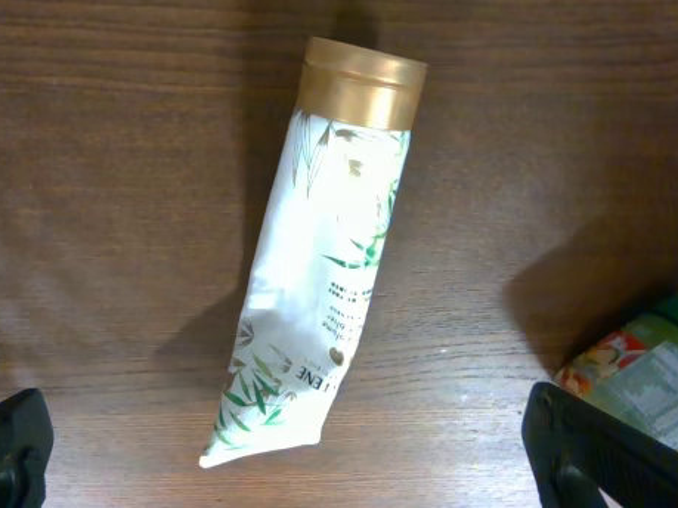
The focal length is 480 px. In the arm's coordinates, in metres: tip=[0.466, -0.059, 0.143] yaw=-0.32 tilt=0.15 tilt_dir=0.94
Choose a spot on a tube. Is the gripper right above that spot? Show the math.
Tube: at (327, 220)
Spot straight below the gripper: (276, 232)
Offset right in the image: about 0.020 m
Offset up in the image: about 0.011 m
Image right, in the arm's axes = (cos(yaw), sin(yaw)) = (cos(-0.32), sin(-0.32)) = (0.949, -0.315)
Image up, in the arm's axes = (-sin(yaw), cos(yaw)) = (0.315, 0.949)
Move = offset right * image right + offset up * image up = 0.020 * (0.949, -0.315) + 0.011 * (0.315, 0.949) = (0.022, 0.004) m
Goal = tip + move = (0.466, -0.059) + (0.022, 0.004) = (0.488, -0.055) m
Length of the move = sqrt(0.022^2 + 0.004^2) = 0.022 m
Lined up (within 0.02 m)? 0.022 >= 0.02, so no
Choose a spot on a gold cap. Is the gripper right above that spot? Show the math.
Gold cap: at (359, 84)
Spot straight below the gripper: (276, 232)
Offset right in the image: about 0.029 m
Offset up in the image: about 0.063 m
Image right, in the arm's axes = (cos(yaw), sin(yaw)) = (cos(-0.32), sin(-0.32)) = (0.949, -0.315)
Image up, in the arm's axes = (-sin(yaw), cos(yaw)) = (0.315, 0.949)
Move = offset right * image right + offset up * image up = 0.029 * (0.949, -0.315) + 0.063 * (0.315, 0.949) = (0.047, 0.051) m
Goal = tip + move = (0.466, -0.059) + (0.047, 0.051) = (0.513, -0.008) m
Length of the move = sqrt(0.047^2 + 0.051^2) = 0.069 m
Lined up (within 0.02 m)? 0.069 >= 0.02, so no
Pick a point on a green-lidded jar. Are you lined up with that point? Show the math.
Green-lidded jar: at (668, 374)
Spot straight below the gripper: (276, 232)
Offset right in the image: about 0.182 m
Offset up in the image: about -0.063 m
Image right, in the arm's axes = (cos(yaw), sin(yaw)) = (cos(-0.32), sin(-0.32)) = (0.949, -0.315)
Image up, in the arm's axes = (-sin(yaw), cos(yaw)) = (0.315, 0.949)
Move = offset right * image right + offset up * image up = 0.182 * (0.949, -0.315) + (-0.063) * (0.315, 0.949) = (0.153, -0.117) m
Goal = tip + move = (0.466, -0.059) + (0.153, -0.117) = (0.619, -0.176) m
Length of the move = sqrt(0.153^2 + (-0.117)^2) = 0.193 m
Lined up (within 0.02 m)? 0.193 >= 0.02, so no
